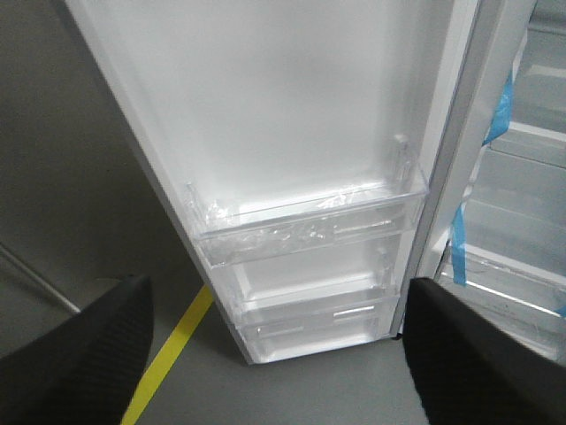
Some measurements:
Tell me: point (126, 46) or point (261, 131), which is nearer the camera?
point (126, 46)
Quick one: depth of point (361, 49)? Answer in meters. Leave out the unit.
0.428
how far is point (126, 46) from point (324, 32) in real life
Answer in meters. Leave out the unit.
0.176
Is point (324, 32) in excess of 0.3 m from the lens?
Yes
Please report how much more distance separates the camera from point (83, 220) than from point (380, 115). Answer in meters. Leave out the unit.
1.026
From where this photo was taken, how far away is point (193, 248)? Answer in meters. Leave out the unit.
0.599
